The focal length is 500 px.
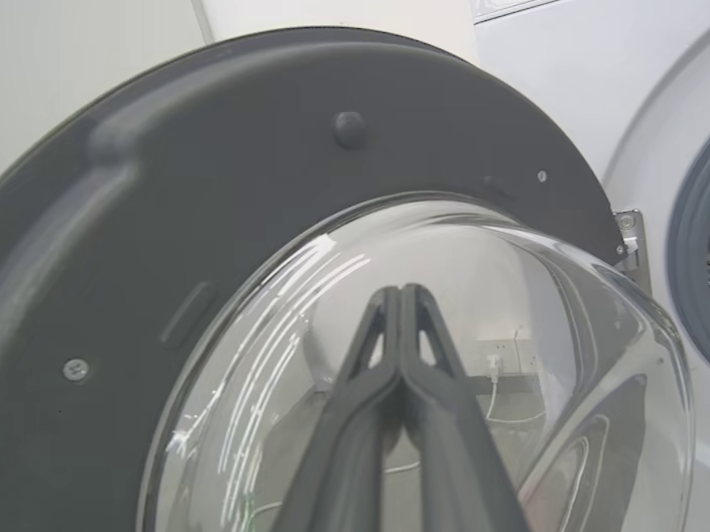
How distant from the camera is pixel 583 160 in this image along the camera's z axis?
0.327 meters

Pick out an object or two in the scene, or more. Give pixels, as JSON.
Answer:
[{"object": "glass bowl", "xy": [590, 341]}]

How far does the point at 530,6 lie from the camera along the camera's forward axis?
1.258 feet

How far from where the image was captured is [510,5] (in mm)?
391

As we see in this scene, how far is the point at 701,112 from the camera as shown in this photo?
1.202 ft

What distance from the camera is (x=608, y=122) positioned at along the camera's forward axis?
38.5cm

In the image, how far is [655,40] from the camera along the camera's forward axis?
1.154 ft

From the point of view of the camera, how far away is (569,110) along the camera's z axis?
39.5 cm

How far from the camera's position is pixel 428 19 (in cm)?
46.8
